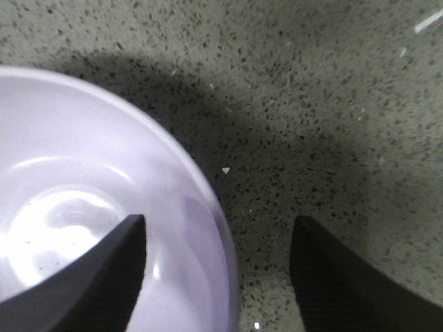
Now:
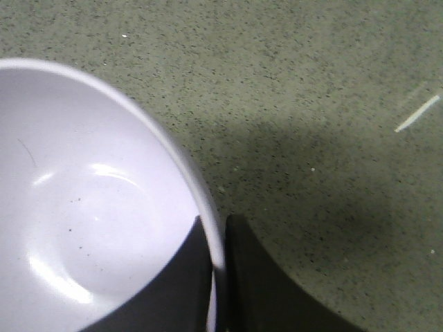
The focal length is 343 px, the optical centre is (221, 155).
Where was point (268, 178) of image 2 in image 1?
[295, 185]
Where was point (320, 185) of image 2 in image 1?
[397, 191]
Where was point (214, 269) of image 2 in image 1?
on the gripper
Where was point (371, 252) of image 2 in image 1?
out of view
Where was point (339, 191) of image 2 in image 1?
[432, 201]
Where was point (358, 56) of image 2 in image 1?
out of view
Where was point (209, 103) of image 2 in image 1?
[159, 23]
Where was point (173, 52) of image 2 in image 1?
out of view
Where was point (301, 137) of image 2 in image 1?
[359, 93]
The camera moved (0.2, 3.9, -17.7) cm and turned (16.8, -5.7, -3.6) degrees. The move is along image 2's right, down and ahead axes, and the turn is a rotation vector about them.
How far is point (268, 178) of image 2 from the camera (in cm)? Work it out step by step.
Match in image 1: (295, 185)
Lens distortion: small
Without the rotation = (295, 185) rotated by (-16.8, 5.7, 3.6) degrees = (333, 301)
Shift in y = 301 − 178 = 123 px
Pixels from centre = 301 − 155 = 146 px
Depth = (focal length × move down − pixels from centre × move ahead) / shift = (343 × 3.9 − 146 × (-17.7)) / 123 = (1337.7 − (-2584.2)) / 123 = 3921.9 / 123 = 31.9 cm
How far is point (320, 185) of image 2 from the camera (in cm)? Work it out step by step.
Match in image 1: (397, 191)
Lens distortion: small
Without the rotation = (397, 191) rotated by (-16.8, 5.7, 3.6) degrees = (454, 319)
Shift in x = 454 − 320 = 134 px
Pixels from centre = 454 − 221 = 233 px
Depth = (focal length × move right − pixels from centre × move ahead) / shift = (343 × 0.2 − 233 × (-17.7)) / 134 = (68.6 − (-4124.1)) / 134 = 4192.7 / 134 = 31.3 cm
